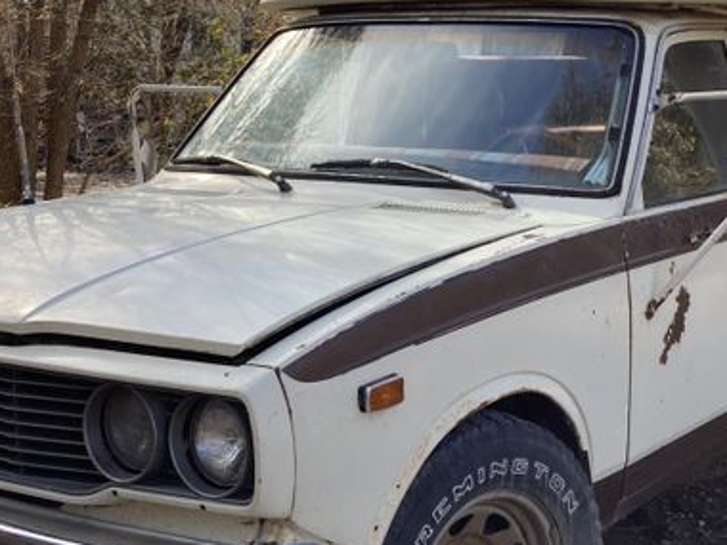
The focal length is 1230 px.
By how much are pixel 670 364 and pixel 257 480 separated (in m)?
1.61

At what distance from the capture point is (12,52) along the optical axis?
721 cm

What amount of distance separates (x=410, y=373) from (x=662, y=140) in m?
1.44

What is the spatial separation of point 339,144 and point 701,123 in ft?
3.97

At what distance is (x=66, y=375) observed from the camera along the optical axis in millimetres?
2796

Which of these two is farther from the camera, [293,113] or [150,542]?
[293,113]

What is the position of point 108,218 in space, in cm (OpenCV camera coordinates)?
(-75, -16, 373)

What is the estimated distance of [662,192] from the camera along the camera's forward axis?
12.3 ft

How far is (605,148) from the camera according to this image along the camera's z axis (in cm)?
368

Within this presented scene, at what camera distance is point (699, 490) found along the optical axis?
521cm

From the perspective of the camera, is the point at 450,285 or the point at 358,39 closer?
the point at 450,285

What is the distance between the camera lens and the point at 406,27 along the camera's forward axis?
430cm

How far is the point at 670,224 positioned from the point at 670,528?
161cm

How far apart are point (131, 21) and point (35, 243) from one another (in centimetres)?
545

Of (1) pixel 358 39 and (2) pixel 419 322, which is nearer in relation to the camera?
(2) pixel 419 322

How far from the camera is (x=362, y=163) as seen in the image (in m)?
3.86

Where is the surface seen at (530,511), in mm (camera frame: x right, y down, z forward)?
(442, 628, 3266)

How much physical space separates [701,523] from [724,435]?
3.13ft

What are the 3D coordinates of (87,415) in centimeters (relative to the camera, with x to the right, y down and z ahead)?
(-60, 31, 278)

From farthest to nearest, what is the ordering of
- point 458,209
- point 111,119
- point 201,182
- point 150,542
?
point 111,119
point 201,182
point 458,209
point 150,542

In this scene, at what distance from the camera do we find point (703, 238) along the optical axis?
150 inches

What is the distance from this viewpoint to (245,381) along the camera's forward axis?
2.54 meters

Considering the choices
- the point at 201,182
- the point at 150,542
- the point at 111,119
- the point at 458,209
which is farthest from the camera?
the point at 111,119
